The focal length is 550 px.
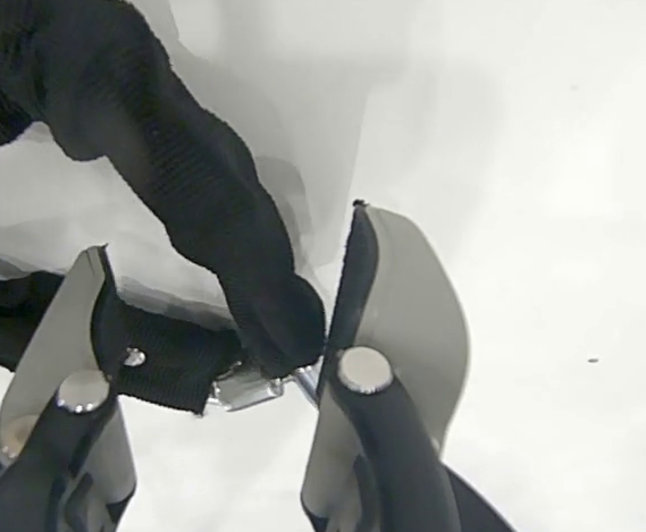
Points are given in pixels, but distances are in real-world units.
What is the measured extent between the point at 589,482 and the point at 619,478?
14 mm

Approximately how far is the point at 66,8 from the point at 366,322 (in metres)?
0.071

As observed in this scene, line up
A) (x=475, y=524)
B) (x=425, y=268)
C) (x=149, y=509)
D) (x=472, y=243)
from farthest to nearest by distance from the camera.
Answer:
(x=149, y=509)
(x=472, y=243)
(x=425, y=268)
(x=475, y=524)

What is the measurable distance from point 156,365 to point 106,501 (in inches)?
2.96

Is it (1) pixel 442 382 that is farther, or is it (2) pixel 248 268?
(2) pixel 248 268

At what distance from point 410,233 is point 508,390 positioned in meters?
0.128

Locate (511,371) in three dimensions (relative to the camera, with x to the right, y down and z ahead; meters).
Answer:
(0.064, 0.038, 0.202)

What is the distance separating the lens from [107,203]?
0.406 ft

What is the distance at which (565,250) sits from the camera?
0.160m

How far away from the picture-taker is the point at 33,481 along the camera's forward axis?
0.067 metres

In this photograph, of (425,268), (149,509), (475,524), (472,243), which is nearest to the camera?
(475,524)

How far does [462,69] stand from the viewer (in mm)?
116

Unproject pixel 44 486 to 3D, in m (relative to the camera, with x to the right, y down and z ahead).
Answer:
(-0.037, 0.029, 0.067)

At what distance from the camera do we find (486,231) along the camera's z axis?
5.92 inches

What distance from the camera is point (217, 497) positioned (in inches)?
9.78

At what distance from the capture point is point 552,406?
0.735 ft

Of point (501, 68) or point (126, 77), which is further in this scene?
point (501, 68)

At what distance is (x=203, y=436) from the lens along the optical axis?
20.7 centimetres

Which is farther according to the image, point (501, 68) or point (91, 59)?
point (501, 68)

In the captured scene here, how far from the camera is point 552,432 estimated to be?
24.1 centimetres

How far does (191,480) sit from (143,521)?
52 mm

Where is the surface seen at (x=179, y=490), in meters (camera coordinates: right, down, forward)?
(-0.067, 0.103, 0.239)

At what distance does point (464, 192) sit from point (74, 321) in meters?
0.096
